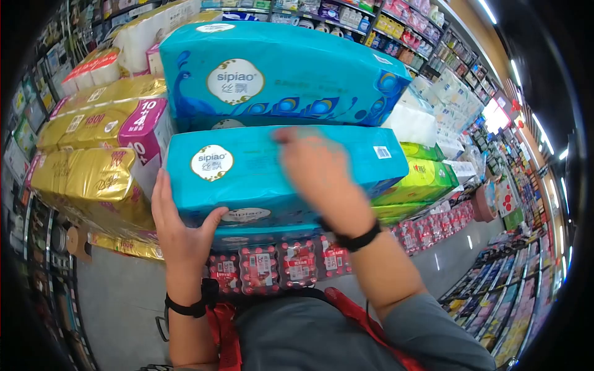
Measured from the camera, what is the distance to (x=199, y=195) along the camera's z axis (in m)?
0.269

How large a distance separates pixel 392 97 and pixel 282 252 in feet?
2.615

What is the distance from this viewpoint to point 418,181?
58.9 centimetres

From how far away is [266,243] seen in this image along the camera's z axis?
863 mm

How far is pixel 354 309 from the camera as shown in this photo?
38.4 cm

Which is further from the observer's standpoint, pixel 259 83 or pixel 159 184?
pixel 259 83

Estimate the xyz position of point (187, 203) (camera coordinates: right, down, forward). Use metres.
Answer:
(-0.159, 0.039, 0.256)

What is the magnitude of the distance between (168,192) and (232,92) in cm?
20.3

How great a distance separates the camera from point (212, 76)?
269 millimetres

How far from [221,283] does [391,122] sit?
1095 millimetres

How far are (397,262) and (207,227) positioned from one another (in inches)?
11.94

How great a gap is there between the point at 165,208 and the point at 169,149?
0.116 m

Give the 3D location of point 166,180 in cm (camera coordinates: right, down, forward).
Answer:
(-19.2, 0.4, 24.6)

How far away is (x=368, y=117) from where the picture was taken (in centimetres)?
42.5

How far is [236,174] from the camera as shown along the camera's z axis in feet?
0.982

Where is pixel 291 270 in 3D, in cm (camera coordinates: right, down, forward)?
(0.0, 43.0, 80.5)

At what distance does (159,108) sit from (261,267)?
73.7 cm

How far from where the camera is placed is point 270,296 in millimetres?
739

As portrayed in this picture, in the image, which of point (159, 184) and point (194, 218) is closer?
point (159, 184)

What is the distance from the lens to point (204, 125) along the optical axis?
1.336 feet
